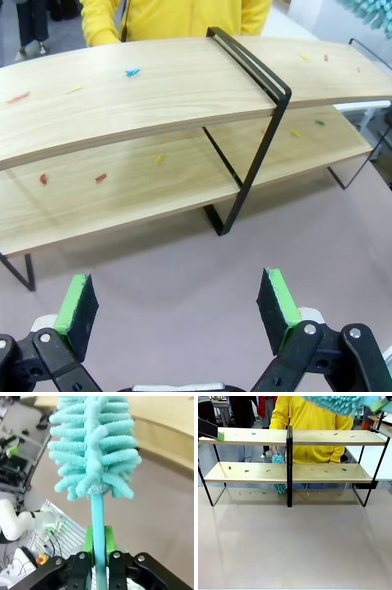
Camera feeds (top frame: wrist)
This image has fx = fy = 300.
From the viewpoint of this shot, is the point at column 171, row 148 under 400 millimeters away?
Answer: no
From the viewpoint of this shot, is the shelves at column 131, row 99 under 200 millimeters away?
Answer: no
From the viewpoint of this shot, is the point at column 330, row 197 under 400 millimeters away?
Answer: no
